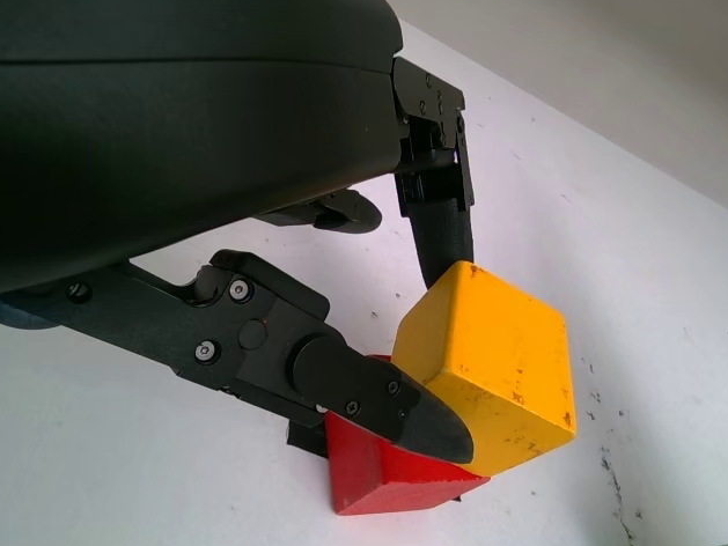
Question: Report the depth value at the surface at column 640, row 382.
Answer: 32.7 centimetres

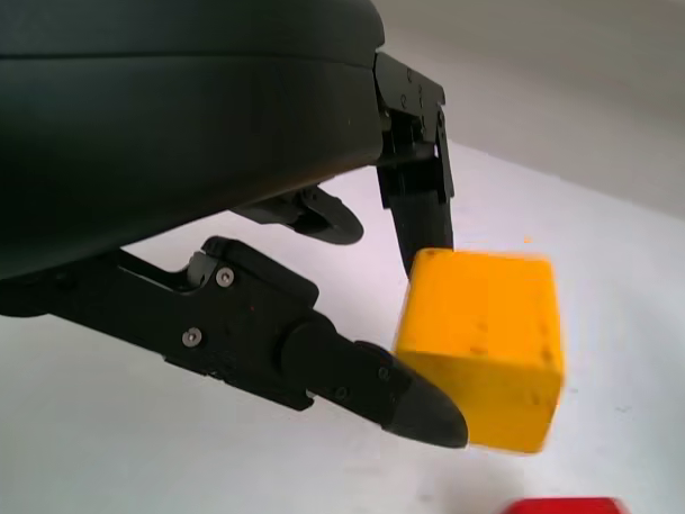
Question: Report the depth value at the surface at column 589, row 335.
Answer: 31.8 centimetres

